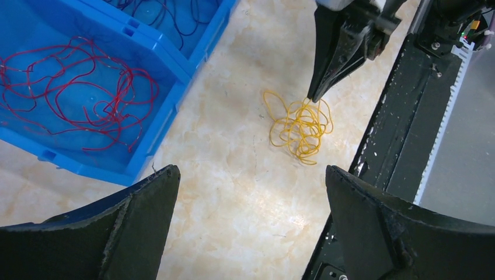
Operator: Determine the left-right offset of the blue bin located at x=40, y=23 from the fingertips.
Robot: Maybe 0.286 meters left.
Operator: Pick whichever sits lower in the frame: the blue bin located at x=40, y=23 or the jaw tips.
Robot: The jaw tips are lower in the frame.
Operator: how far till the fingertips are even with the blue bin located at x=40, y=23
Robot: Close to 0.257 meters.
